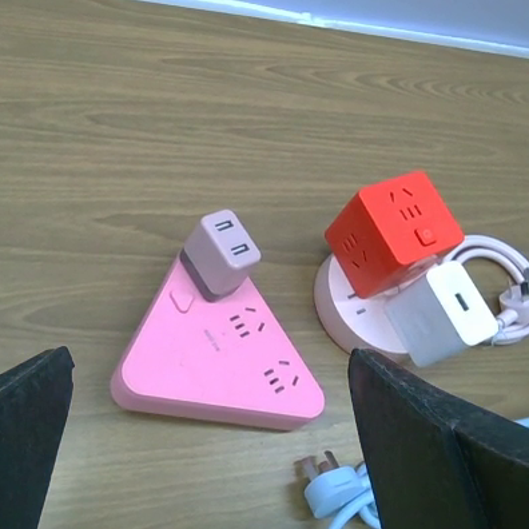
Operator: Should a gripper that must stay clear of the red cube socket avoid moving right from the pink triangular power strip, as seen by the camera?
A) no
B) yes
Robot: B) yes
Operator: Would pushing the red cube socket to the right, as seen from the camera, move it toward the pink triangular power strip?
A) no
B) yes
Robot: A) no
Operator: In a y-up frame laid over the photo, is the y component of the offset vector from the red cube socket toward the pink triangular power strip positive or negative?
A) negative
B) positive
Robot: A) negative
